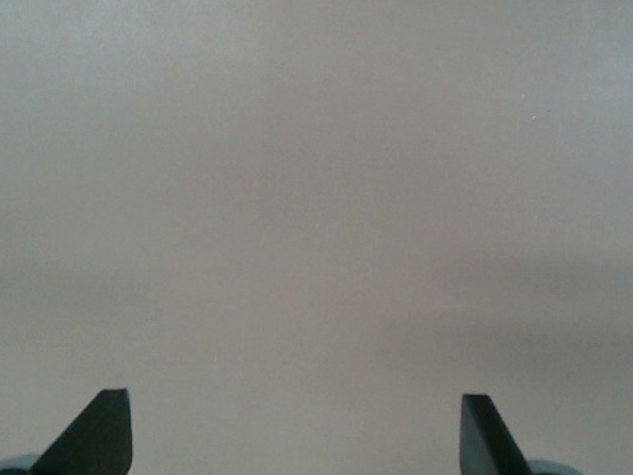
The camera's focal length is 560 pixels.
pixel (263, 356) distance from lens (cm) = 61
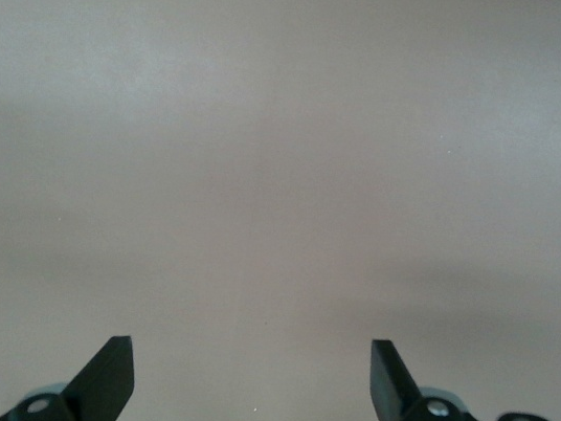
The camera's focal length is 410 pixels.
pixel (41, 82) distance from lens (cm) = 57
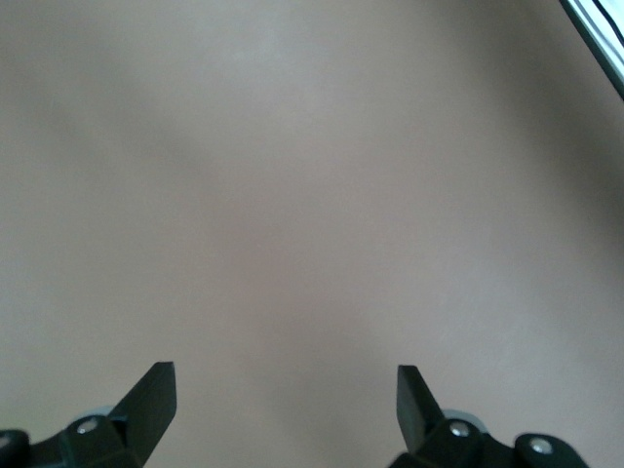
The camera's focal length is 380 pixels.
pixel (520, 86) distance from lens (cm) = 43
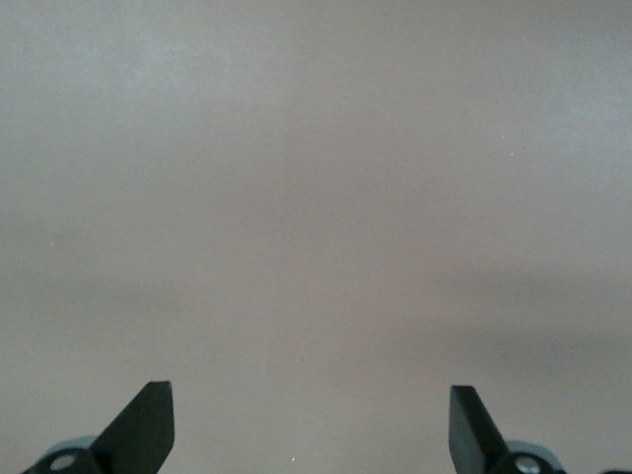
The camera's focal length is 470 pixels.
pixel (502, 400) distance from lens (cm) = 59
